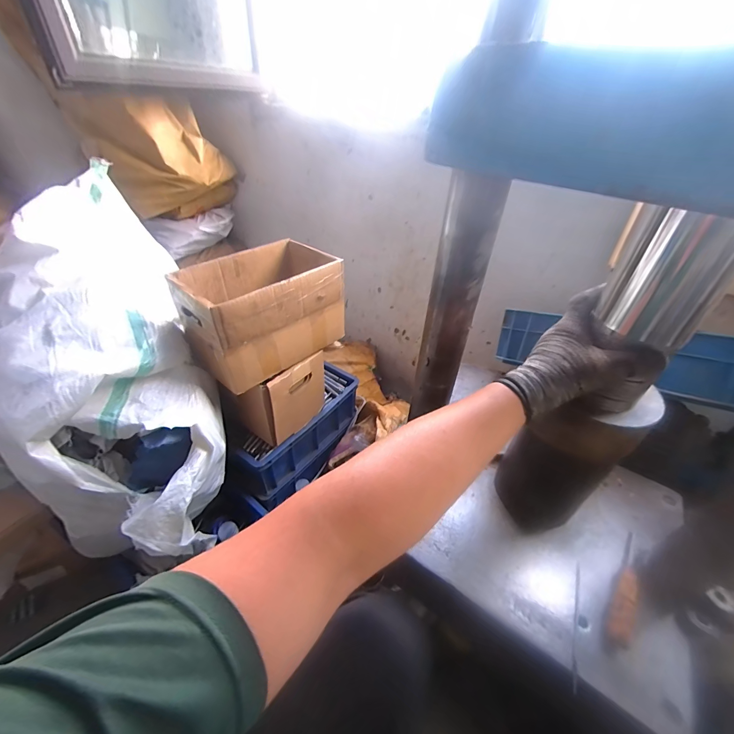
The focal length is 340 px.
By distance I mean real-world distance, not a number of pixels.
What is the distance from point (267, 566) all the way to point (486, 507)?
0.449m

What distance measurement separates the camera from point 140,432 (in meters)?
0.567

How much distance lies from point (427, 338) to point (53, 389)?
57.4 cm

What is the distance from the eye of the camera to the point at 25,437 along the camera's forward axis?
491mm

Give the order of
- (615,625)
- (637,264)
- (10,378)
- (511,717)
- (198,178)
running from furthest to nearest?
(198,178) → (511,717) → (10,378) → (615,625) → (637,264)

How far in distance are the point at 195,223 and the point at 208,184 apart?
0.186m

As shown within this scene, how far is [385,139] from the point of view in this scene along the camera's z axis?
0.995m

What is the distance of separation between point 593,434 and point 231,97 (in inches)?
56.09

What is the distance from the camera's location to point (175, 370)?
0.636 metres

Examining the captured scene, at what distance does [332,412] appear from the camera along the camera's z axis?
964 millimetres

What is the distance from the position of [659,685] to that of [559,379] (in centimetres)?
41.1

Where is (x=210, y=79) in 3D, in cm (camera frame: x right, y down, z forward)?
(-49.4, -91.0, 106.0)

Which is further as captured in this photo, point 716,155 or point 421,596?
point 421,596

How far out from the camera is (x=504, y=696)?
63.3 centimetres

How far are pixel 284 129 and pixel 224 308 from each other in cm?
91.8

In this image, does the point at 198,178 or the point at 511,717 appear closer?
the point at 511,717

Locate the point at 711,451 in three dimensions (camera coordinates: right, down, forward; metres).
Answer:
(0.732, 0.179, 0.713)

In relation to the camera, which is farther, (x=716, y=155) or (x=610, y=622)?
(x=610, y=622)

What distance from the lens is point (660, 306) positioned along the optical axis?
1.098 feet

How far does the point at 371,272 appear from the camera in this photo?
4.030 ft

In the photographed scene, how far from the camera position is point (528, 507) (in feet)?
1.790

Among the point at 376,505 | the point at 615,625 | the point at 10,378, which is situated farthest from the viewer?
the point at 10,378

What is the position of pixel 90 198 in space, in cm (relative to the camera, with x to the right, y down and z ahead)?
(-64.2, -39.1, 77.7)
